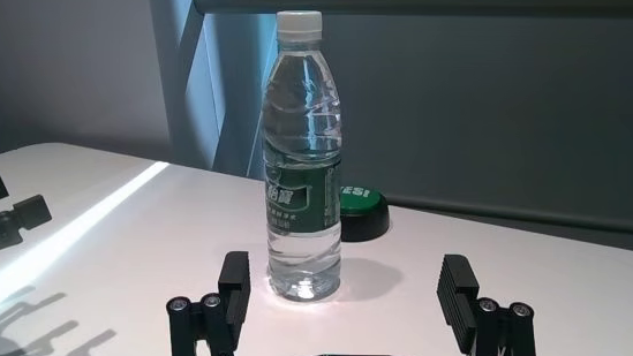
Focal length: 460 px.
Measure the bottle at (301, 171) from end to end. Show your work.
Actual span: about 21.8 cm
Edges: (301, 12), (301, 300)
Apparent span = 300 - 12 = 288 px
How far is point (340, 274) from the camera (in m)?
0.41
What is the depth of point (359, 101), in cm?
100.1
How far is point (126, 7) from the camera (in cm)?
65.0
